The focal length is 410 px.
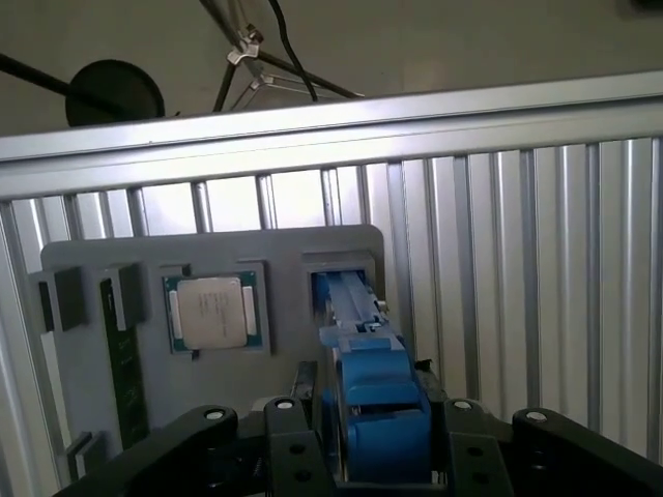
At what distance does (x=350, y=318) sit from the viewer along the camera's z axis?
0.144m

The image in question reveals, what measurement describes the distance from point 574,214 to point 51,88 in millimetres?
1010

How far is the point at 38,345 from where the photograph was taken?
0.260 meters

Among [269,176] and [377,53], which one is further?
[377,53]

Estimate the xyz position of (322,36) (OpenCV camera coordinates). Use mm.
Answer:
(-27, -539, 1015)

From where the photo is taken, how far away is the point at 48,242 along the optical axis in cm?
25.0

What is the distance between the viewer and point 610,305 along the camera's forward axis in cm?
25.8

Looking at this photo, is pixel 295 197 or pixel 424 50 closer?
pixel 295 197

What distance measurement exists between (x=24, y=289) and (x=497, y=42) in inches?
44.35

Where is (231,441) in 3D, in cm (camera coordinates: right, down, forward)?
(-2.4, 4.5, 9.5)

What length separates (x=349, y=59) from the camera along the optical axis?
40.28 inches

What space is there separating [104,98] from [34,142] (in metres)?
0.922

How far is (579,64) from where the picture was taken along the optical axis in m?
1.027

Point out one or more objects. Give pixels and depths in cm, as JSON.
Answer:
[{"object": "green memory stick", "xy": [122, 362], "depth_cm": 23.6}, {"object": "square silvery chip", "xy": [212, 312], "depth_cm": 23.5}]

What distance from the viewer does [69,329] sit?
250mm

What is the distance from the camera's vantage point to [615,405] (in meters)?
0.267

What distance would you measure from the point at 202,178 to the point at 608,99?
248 mm

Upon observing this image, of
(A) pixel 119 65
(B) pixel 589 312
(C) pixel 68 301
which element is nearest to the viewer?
(C) pixel 68 301
